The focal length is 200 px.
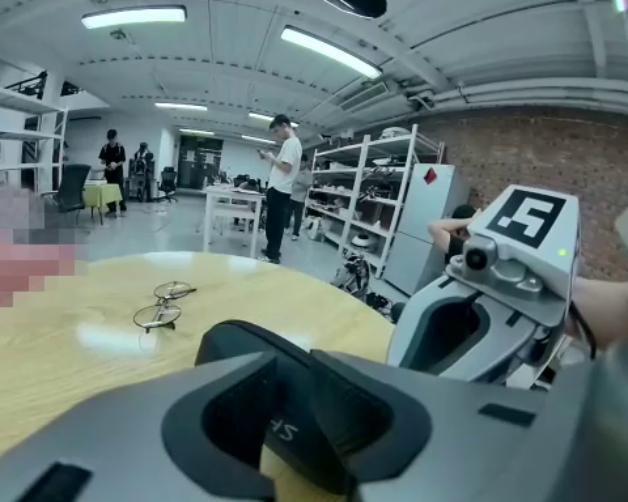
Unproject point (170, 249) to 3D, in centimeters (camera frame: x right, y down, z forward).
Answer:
(-178.2, -3.3, 209.9)

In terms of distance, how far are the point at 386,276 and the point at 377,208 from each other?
1399 millimetres

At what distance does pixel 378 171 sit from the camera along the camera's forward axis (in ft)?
8.890

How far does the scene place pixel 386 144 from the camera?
2.668 metres

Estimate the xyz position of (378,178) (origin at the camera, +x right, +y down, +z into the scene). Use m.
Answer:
(1.079, -1.196, 3.125)

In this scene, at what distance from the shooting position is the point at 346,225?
3.346 m

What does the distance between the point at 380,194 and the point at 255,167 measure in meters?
4.210

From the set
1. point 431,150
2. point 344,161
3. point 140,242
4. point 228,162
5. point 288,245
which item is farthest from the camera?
point 228,162

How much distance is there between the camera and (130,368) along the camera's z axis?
0.128 m

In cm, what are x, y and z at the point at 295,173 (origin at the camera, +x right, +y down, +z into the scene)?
(-20.2, -87.6, 212.6)

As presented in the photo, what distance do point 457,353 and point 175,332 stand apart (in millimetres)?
276

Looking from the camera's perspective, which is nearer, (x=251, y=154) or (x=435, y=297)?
(x=435, y=297)

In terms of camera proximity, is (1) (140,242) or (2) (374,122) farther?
(2) (374,122)

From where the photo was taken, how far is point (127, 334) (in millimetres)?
160

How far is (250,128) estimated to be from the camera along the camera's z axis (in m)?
5.103

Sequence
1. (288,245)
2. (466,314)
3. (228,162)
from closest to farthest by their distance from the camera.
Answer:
(466,314) → (288,245) → (228,162)

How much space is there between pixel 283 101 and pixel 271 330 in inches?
200.41

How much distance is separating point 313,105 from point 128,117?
495.8cm

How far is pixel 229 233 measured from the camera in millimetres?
3226

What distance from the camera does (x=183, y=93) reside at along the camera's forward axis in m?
3.352

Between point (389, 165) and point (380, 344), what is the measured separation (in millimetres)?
2877

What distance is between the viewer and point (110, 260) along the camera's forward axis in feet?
0.903

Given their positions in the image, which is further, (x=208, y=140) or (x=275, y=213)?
(x=208, y=140)
